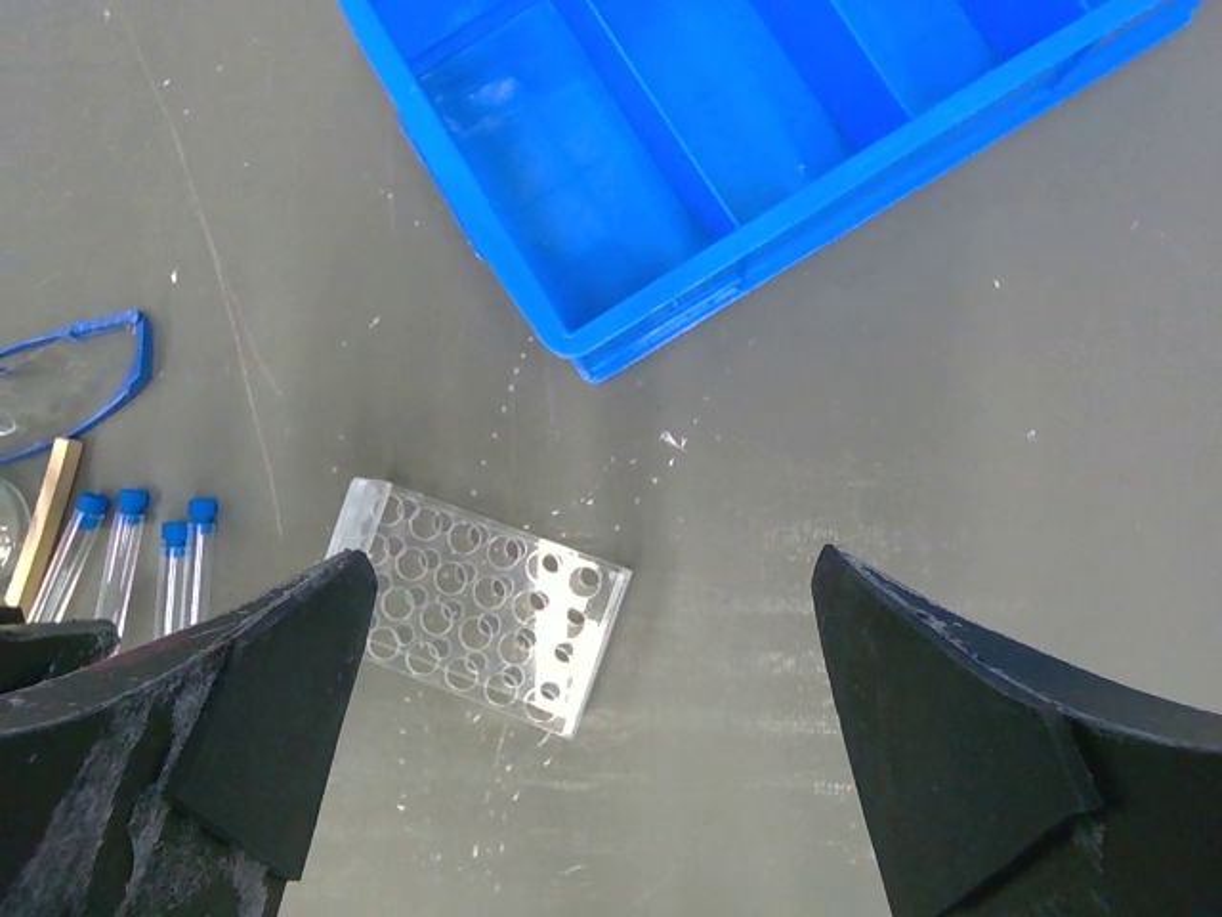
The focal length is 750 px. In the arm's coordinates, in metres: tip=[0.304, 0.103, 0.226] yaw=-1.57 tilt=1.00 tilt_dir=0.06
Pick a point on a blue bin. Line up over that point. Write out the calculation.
Blue bin: pixel (638, 157)
Going straight down, the gripper lands at: (641, 561)
Offset right in the picture ≈ 0.000 m
Offset up in the picture ≈ 0.197 m
Picture right, in the arm's axes = (cos(yaw), sin(yaw)) = (cos(-1.57), sin(-1.57)) = (0.001, -1.000)
Picture up, in the arm's axes = (-sin(yaw), cos(yaw)) = (1.000, 0.001)
Move = offset right * picture right + offset up * picture up = 0.000 * (0.001, -1.000) + 0.197 * (1.000, 0.001) = (0.197, 0.000) m
Goal = tip + move = (0.304, 0.103) + (0.197, 0.000) = (0.501, 0.103) m
Length of the move = sqrt(0.197^2 + 0.000^2) = 0.197 m
Lined up to begin with (within 0.02 m)? 0.197 >= 0.02, so no
